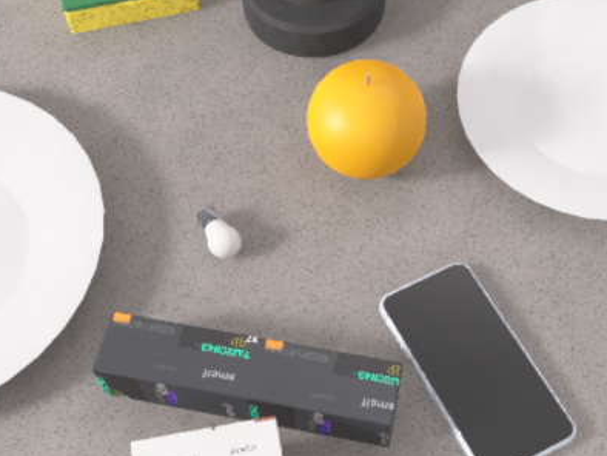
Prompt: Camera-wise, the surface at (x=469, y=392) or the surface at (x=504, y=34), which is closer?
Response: It looks like the surface at (x=469, y=392) is nearer.

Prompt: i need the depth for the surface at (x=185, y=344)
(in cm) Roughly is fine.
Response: About 61 cm from the camera.

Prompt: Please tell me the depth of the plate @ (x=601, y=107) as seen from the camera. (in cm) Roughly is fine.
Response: Estimated at 74 cm.

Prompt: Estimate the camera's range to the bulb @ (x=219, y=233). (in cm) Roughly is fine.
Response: Looks like 67 cm.

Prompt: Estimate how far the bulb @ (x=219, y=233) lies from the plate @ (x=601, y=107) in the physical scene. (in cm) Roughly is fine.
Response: 30 cm or so.

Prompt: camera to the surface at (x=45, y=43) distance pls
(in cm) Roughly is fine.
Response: 80 cm or so.

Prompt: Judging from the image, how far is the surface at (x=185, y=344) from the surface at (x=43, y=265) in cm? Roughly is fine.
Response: About 14 cm apart.

